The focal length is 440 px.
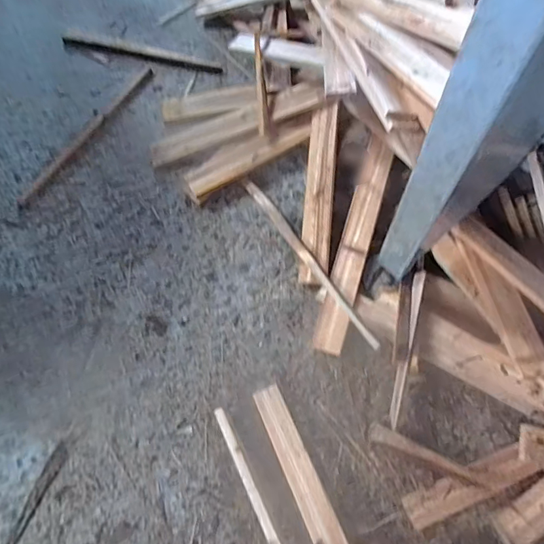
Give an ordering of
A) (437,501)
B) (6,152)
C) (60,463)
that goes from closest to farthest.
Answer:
(437,501), (60,463), (6,152)

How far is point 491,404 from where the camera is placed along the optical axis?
32.99 inches

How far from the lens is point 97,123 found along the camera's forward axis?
1.15 meters

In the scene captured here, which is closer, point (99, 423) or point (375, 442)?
point (375, 442)

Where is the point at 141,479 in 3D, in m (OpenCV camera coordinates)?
(-0.247, 0.394, 0.881)

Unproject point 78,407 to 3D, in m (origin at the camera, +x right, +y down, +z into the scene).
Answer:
(-0.394, 0.275, 0.940)

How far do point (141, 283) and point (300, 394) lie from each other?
16.92 inches

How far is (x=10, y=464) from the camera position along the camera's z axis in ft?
3.00

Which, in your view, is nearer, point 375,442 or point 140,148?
point 375,442

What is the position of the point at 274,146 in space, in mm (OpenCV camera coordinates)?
(7, -297, 1023)

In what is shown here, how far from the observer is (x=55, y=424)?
0.94 meters

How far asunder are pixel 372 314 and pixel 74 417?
2.102 feet

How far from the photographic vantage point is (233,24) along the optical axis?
3.847 feet

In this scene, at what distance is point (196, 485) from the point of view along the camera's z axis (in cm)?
86.7

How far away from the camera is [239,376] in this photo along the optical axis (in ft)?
3.03

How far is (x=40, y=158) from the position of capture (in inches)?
44.50

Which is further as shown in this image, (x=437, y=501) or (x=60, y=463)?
(x=60, y=463)

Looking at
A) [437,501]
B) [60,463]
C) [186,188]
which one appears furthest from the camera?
[186,188]

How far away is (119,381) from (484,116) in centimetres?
83.9

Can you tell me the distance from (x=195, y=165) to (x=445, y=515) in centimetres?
87.7

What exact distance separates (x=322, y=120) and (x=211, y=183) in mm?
298

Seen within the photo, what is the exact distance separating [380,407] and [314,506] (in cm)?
21.2

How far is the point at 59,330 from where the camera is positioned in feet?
3.26
